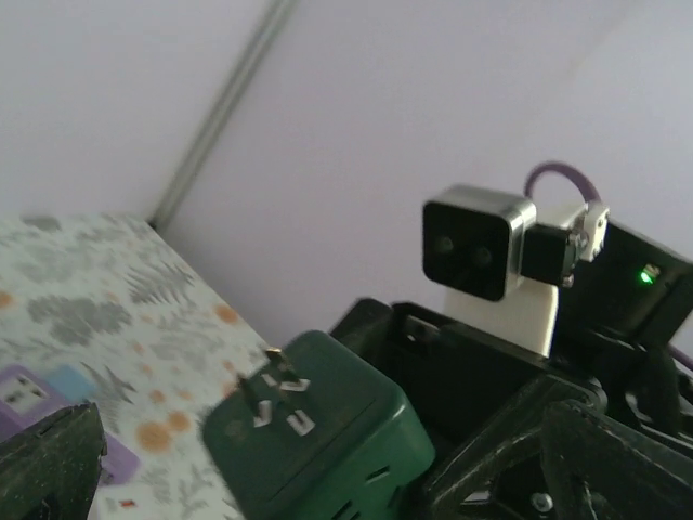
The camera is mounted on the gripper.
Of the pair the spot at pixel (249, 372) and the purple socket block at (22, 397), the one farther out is the spot at pixel (249, 372).
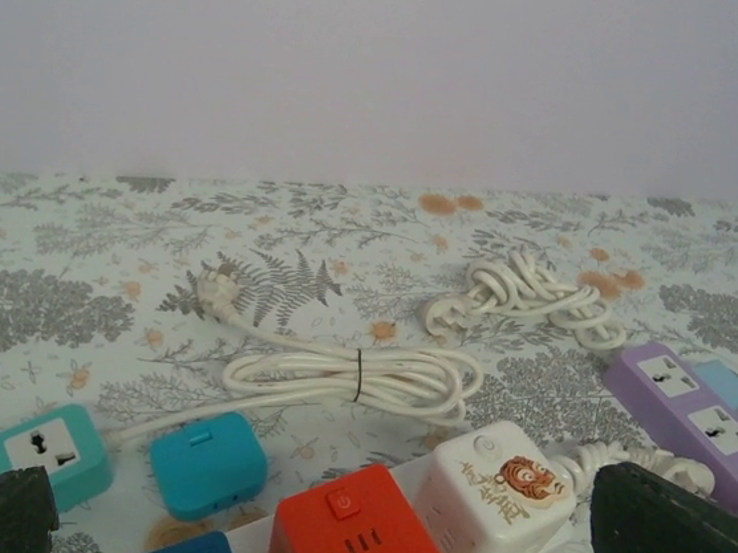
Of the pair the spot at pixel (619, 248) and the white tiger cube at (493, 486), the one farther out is the spot at pixel (619, 248).
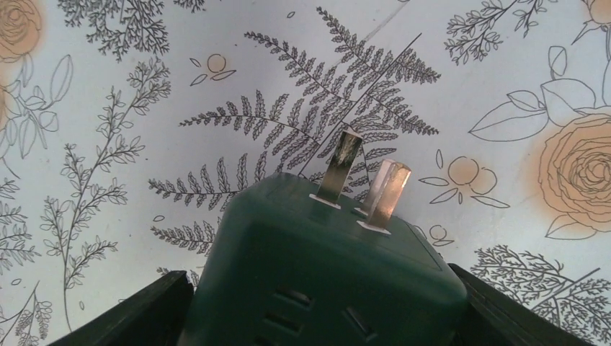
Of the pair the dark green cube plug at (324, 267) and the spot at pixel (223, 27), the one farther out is the spot at pixel (223, 27).
